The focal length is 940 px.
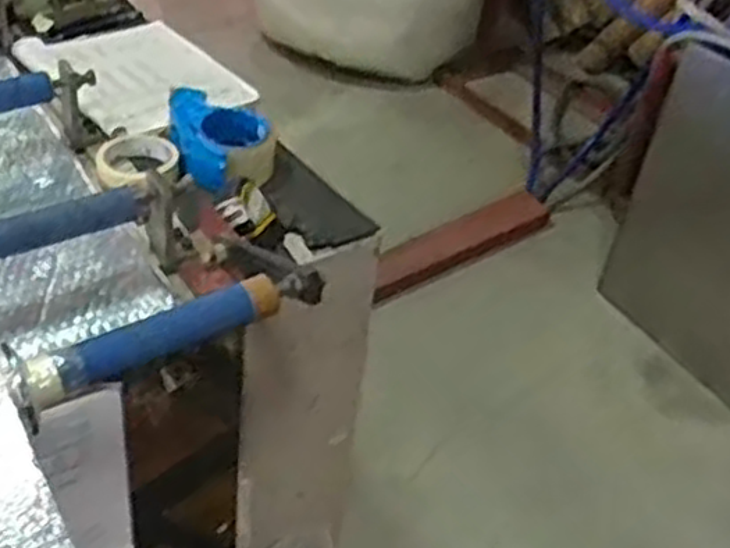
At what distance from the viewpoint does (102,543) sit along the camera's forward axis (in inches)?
40.13

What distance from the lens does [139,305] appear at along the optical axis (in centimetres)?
88.9

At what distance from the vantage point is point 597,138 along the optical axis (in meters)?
2.443

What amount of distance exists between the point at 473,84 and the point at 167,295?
7.096 feet

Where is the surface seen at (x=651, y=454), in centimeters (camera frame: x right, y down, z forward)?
(55.4, 36.5, 200.4)

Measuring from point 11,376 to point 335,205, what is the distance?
1.625 ft

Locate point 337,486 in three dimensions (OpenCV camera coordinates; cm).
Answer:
(-4.1, 29.3, 129.3)

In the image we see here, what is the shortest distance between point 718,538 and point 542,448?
0.355m

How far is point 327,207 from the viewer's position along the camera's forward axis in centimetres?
107.8

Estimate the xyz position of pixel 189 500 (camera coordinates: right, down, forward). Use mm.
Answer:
(-213, 275, 1106)

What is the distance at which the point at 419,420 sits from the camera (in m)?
2.032

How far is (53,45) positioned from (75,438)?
63.8cm

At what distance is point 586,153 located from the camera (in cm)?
252.0

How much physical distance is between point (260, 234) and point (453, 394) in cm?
117.2

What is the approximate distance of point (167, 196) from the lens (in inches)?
35.49

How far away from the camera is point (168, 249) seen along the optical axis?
3.084ft

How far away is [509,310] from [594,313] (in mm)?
176

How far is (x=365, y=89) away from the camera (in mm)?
2913
